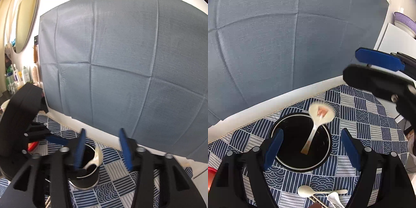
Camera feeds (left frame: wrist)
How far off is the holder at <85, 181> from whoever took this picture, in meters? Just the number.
0.176
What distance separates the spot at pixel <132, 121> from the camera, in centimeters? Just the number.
36.5
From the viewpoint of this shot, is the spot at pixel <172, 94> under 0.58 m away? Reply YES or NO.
YES.
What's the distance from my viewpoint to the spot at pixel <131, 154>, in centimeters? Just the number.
7.5
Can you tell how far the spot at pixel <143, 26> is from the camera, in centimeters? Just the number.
20.1
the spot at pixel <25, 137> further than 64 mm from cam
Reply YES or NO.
YES.
